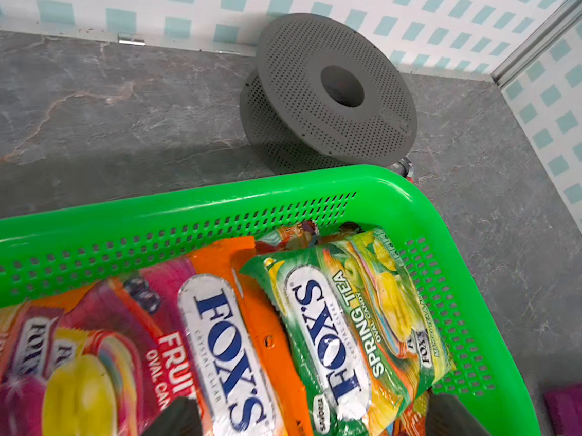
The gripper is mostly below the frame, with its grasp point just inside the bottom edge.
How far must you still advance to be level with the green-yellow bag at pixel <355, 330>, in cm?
12.0 cm more.
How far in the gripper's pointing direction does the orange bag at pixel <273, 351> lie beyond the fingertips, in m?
Approx. 0.097 m.
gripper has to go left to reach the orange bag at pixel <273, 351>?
Yes.
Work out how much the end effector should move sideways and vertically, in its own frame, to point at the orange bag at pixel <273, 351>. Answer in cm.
The gripper should go 2.1 cm left and 7.6 cm down.
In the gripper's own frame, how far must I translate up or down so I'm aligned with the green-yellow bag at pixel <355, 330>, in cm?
It's 8.2 cm down.
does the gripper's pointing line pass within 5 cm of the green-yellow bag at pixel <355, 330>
No.
